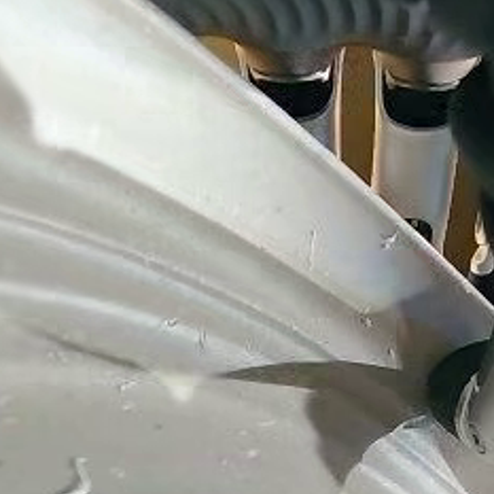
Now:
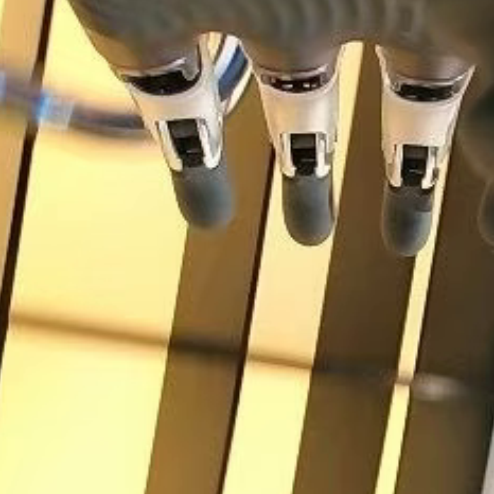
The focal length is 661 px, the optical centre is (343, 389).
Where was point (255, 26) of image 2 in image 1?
on the gripper
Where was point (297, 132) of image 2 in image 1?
moved
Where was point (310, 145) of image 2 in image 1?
moved
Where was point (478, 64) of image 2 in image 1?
on the gripper
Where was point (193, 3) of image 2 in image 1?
on the gripper
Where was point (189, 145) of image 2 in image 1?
moved
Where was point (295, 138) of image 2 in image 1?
moved
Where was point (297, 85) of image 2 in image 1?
on the gripper
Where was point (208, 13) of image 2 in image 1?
on the gripper
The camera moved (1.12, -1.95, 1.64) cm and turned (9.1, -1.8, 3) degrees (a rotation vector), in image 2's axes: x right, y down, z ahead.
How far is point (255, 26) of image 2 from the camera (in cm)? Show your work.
Same point in image 1: it moves with the camera, so can't triangulate
Depth ≈ 9.2 cm
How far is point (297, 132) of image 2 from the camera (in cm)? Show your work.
Same point in image 1: it moved, so can't triangulate
Depth ≈ 16.1 cm
